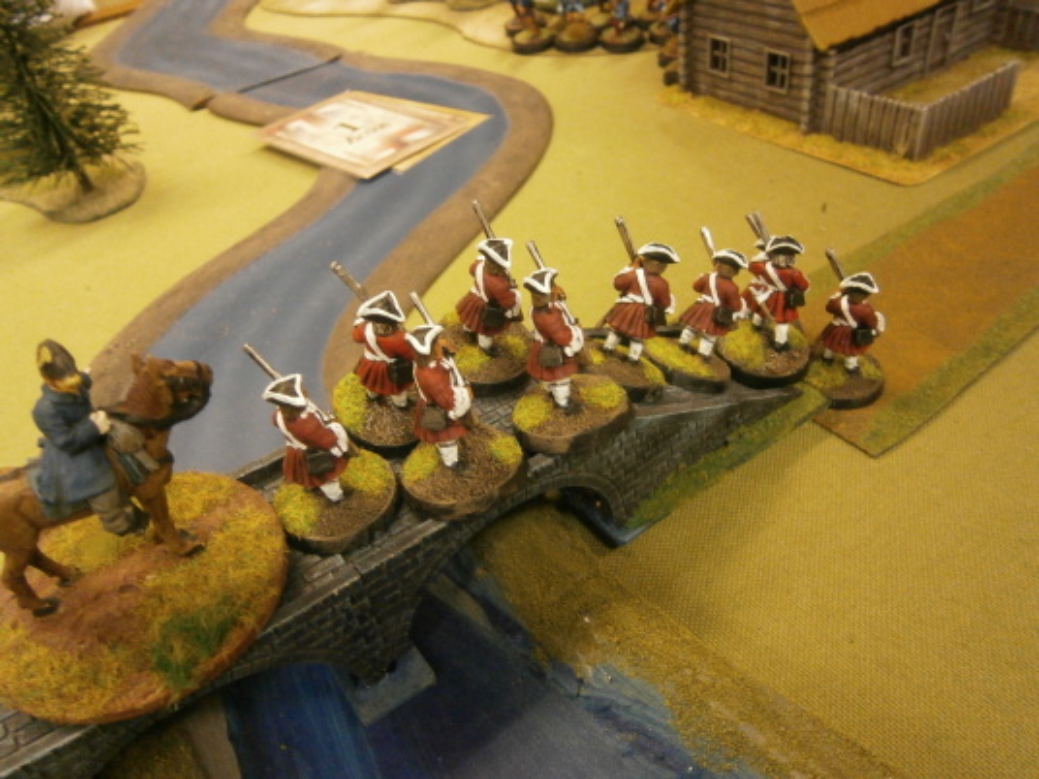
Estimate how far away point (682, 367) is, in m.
0.21
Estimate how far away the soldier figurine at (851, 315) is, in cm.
24.6
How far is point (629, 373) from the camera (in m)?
0.19
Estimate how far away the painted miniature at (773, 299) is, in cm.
20.9
